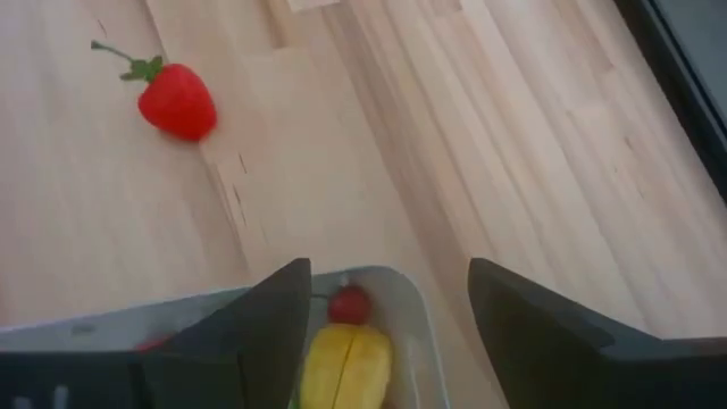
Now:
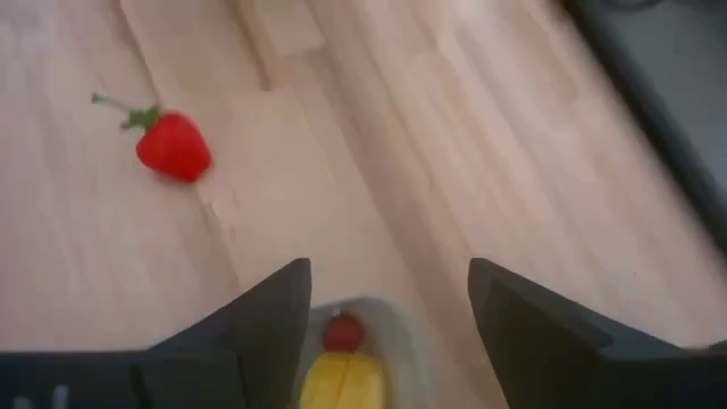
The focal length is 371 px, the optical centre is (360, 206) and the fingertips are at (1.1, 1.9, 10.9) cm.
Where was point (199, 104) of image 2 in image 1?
[205, 58]
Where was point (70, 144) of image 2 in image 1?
[70, 94]
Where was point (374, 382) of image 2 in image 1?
[381, 358]
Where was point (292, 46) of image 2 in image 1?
[306, 0]
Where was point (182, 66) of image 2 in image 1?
[188, 16]
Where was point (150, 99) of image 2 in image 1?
[154, 48]
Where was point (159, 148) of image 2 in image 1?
[162, 103]
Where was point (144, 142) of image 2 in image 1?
[147, 97]
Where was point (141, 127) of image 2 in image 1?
[143, 80]
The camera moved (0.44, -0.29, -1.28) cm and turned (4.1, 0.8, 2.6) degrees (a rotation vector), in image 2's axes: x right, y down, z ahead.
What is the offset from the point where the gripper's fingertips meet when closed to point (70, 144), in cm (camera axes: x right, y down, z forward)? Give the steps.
Same point in image 1: (70, 94)
Lens distortion: small
With the camera's turn undone = (70, 94) rotated by (-4.1, -0.8, -2.6) degrees = (63, 135)
Parallax in y = 135 - 144 = -9 px, too small to triangulate
Depth by eye ≈ 24.2 cm
Right of the camera ≈ -19.1 cm
Down from the camera ≈ -4.1 cm
Offset = (right, down, depth) - fingertips = (-19.1, -4.1, 24.2) - (1.1, 1.9, 10.9) = (-20.2, -6.0, 13.3) cm
Would closing now pinch that exact spot? no
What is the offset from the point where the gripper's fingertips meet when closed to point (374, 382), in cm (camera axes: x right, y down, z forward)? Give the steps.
Same point in image 1: (381, 358)
Lens distortion: small
With the camera's turn undone = (381, 358) rotated by (-4.1, -0.8, -2.6) degrees = (384, 389)
Parallax in x = 384 - 374 = 10 px
Pixels from centre = 384 - 360 = 24 px
Depth = (focal length · move right - pixels from centre · move ahead) / parallax = (371 · 0.44 - 24 · (-1.28)) / 10 = (163.24 - (-30.72)) / 10 = 193.96 / 10 = 19.4 cm
Right of the camera = (x - centre x) · depth / focal length = (374 - 360) · 19.4 / 371 = 0.7 cm
Down from the camera = (y - centre y) · depth / focal length = (382 - 206) · 19.4 / 371 = 9.2 cm
Offset = (right, down, depth) - fingertips = (0.7, 9.2, 19.4) - (1.1, 1.9, 10.9) = (-0.4, 7.3, 8.5) cm
Would closing now pinch that exact spot? no
